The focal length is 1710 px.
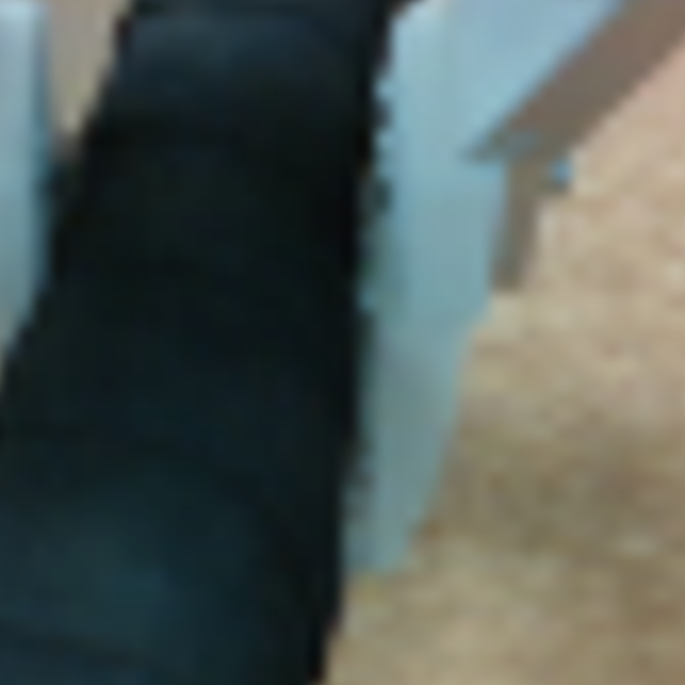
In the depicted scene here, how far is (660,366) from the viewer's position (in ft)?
1.119

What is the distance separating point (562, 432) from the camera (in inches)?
13.15

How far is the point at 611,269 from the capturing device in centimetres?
36.5

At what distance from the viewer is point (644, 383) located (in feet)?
1.111

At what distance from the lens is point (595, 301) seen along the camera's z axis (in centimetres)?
35.9

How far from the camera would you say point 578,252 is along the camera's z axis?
37.1 cm

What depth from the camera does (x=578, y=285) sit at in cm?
36.3

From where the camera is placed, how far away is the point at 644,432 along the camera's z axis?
32.9 cm

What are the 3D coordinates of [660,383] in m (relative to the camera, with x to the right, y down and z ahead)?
(0.062, 0.008, 0.338)

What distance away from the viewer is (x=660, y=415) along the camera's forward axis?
0.332m
